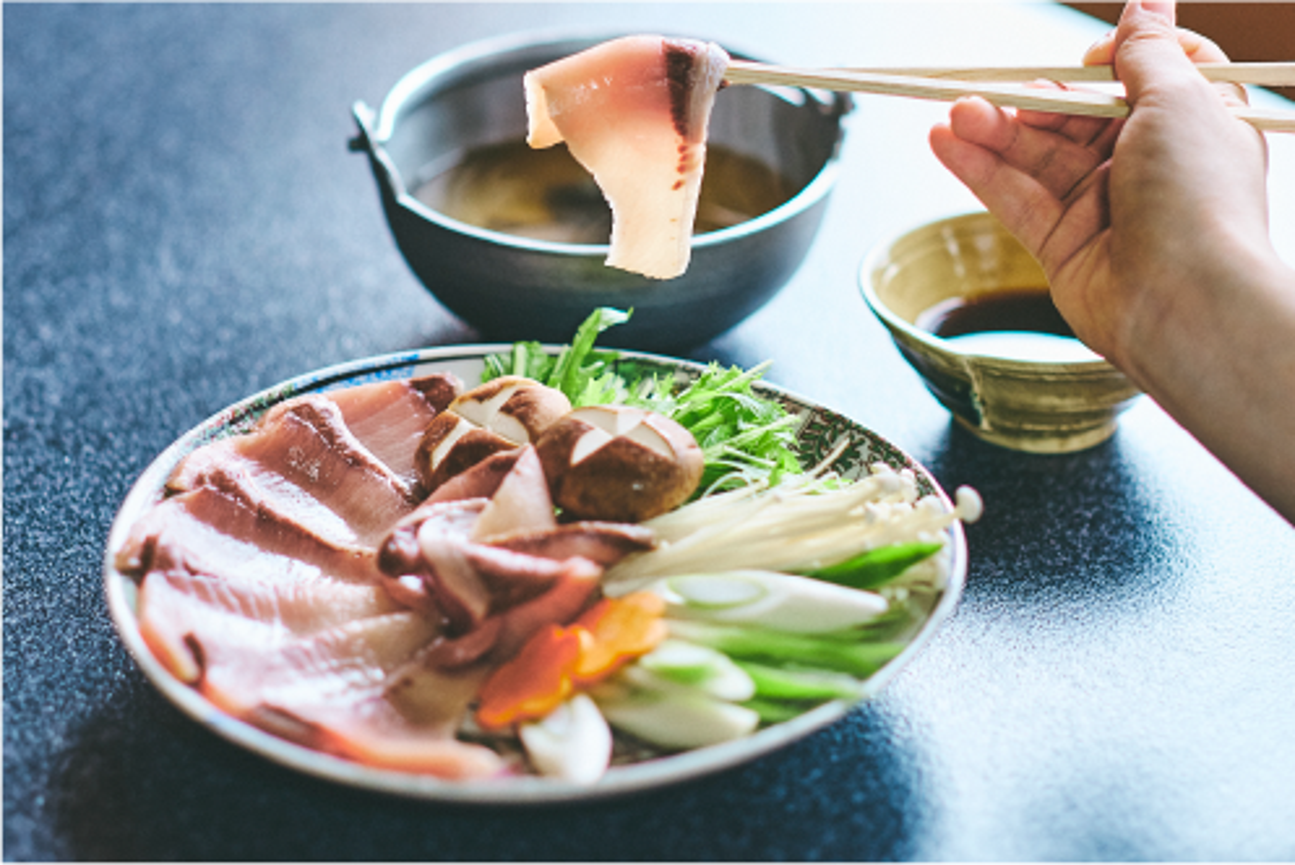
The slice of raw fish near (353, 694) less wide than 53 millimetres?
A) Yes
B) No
A)
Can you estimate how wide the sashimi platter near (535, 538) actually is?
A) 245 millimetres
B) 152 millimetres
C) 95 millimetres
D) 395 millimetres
A)
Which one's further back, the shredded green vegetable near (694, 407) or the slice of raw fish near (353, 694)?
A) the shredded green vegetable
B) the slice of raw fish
A)
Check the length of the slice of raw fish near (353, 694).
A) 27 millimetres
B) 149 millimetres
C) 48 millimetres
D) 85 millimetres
D)
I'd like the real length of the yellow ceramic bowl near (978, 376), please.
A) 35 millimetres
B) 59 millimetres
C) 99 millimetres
C)
